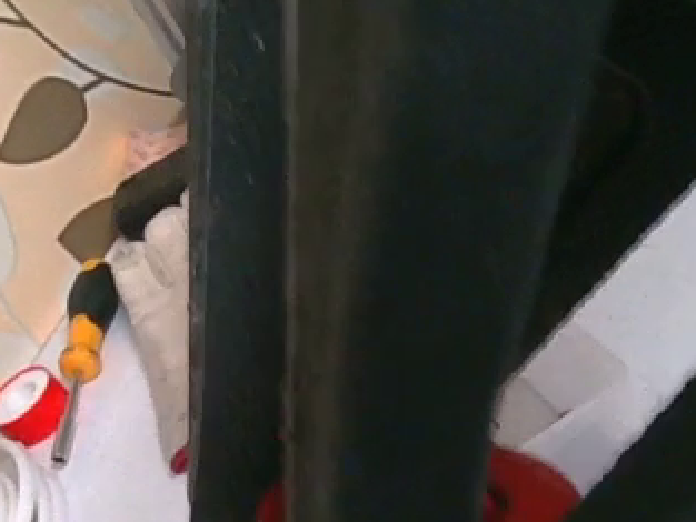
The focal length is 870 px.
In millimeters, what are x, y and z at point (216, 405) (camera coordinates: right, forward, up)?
(-11, 73, -12)

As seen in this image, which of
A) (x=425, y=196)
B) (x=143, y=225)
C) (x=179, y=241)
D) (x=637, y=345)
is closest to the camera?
(x=425, y=196)

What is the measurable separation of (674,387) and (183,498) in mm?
250

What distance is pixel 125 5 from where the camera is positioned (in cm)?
80.0

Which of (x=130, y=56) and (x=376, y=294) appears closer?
(x=376, y=294)

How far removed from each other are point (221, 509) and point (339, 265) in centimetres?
4.1

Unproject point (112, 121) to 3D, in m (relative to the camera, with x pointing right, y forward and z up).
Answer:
(-0.204, 0.768, 0.119)

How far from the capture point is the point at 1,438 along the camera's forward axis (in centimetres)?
50.7

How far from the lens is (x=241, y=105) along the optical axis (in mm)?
67

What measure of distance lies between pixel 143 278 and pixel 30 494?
7.32 inches

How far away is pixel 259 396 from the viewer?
72 millimetres

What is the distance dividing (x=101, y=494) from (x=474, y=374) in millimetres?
476

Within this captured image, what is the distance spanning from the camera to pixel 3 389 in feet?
1.865

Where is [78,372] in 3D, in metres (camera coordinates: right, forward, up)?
(-0.178, 0.567, -0.074)

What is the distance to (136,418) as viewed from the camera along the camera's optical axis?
51.8 cm

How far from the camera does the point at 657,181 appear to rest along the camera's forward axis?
91 mm

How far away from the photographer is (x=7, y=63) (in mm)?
690

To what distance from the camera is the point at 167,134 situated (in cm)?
77.6

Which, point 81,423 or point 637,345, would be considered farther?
point 81,423

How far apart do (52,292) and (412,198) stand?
0.692 m

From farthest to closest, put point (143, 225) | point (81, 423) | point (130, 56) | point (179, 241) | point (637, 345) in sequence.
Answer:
1. point (130, 56)
2. point (143, 225)
3. point (179, 241)
4. point (81, 423)
5. point (637, 345)

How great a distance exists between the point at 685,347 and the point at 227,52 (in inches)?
13.87

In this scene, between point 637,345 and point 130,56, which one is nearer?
point 637,345
